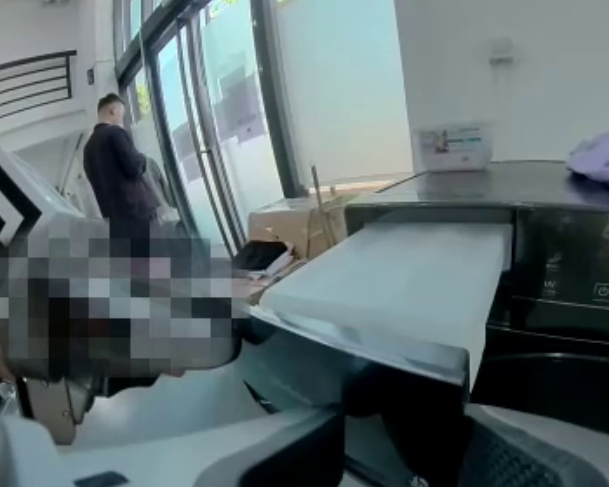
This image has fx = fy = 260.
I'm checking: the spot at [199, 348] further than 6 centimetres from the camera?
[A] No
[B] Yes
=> [B] Yes
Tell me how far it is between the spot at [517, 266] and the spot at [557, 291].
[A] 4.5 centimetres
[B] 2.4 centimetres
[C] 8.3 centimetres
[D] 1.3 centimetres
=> [A] 4.5 centimetres
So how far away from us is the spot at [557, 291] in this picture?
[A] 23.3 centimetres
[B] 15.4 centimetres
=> [B] 15.4 centimetres
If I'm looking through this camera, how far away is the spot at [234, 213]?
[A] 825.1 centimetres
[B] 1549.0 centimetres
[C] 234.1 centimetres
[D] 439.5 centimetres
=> [C] 234.1 centimetres
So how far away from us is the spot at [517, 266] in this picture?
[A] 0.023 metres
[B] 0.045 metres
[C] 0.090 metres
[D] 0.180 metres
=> [D] 0.180 metres
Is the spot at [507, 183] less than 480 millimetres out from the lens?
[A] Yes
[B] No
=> [A] Yes
